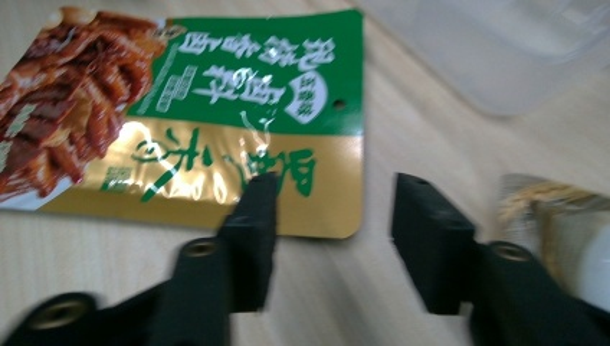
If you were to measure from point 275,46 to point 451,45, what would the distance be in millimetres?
108

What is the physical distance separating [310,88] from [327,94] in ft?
0.04

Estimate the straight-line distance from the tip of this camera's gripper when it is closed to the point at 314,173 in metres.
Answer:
0.05

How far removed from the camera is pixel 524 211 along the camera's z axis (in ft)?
0.46

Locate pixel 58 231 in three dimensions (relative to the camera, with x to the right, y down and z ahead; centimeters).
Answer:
(-12.5, 2.9, 15.8)

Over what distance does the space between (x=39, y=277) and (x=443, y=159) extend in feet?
0.70

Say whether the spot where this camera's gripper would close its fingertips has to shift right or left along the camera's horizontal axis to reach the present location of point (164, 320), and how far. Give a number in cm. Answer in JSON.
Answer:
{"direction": "left", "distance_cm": 3.1}

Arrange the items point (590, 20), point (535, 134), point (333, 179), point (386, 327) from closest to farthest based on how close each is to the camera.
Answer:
point (386, 327) < point (333, 179) < point (535, 134) < point (590, 20)

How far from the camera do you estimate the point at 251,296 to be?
74 millimetres

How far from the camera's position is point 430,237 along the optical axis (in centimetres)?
7.4

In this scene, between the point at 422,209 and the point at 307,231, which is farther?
the point at 307,231

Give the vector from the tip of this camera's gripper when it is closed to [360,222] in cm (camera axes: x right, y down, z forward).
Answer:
(1.9, 1.6, 4.4)

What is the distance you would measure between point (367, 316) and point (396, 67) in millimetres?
158

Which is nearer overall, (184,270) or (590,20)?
(184,270)

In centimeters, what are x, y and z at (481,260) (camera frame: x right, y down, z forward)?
(3.8, 1.9, 6.7)

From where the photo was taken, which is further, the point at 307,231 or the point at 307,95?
the point at 307,95

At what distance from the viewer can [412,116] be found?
190 millimetres

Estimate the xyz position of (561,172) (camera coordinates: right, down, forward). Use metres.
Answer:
(0.141, -0.001, 0.169)

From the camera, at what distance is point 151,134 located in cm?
17.1

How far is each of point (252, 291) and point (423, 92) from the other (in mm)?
173

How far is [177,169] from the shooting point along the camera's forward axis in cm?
16.3

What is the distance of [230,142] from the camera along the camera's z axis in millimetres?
169

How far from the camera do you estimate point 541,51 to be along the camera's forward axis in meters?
0.21

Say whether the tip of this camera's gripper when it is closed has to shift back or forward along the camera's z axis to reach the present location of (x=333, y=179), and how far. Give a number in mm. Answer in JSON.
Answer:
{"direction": "forward", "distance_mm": 48}

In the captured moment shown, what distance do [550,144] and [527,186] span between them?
59mm

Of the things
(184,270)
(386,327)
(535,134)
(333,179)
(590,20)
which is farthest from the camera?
(590,20)

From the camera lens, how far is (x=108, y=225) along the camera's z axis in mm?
158
